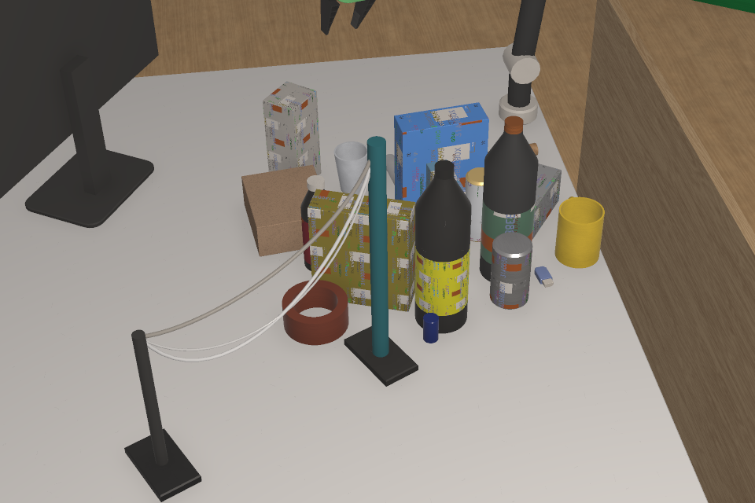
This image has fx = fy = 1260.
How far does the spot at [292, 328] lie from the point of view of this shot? roughly 2.06 metres
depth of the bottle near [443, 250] roughly 1.97 metres
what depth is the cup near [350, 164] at roughly 2.32 metres
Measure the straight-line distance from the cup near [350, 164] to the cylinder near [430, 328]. roughly 0.42 metres
